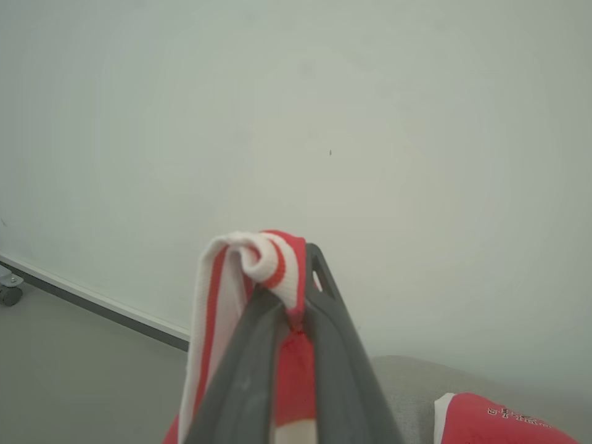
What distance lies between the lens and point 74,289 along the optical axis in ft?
2.682

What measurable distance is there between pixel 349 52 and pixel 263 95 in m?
0.164

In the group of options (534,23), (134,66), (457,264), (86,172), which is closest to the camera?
(534,23)

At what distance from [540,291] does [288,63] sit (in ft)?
1.931

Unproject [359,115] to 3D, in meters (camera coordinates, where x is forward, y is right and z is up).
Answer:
(0.508, 0.108, 0.178)

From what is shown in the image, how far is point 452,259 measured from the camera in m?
0.519

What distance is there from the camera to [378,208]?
53.7cm

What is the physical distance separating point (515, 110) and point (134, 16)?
2.236 ft

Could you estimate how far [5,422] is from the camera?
0.535 m

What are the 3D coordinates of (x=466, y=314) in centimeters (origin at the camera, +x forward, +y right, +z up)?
(53.4, 32.4, -17.5)

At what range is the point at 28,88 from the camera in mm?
701

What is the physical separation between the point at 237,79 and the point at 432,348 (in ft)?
2.095

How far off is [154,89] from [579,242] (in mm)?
812

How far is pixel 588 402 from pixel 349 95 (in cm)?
74.1

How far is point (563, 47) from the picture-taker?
1.296 feet

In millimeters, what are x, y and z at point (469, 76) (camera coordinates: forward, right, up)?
(443, 259, 217)

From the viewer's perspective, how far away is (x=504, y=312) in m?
0.513

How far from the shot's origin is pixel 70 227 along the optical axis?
2.537 feet

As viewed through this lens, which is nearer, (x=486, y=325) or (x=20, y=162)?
(x=486, y=325)

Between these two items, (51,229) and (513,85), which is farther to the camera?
(51,229)

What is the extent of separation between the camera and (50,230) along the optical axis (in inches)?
31.44

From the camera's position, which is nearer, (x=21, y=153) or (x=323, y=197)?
(x=323, y=197)

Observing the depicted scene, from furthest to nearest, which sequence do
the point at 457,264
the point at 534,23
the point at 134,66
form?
the point at 134,66, the point at 457,264, the point at 534,23
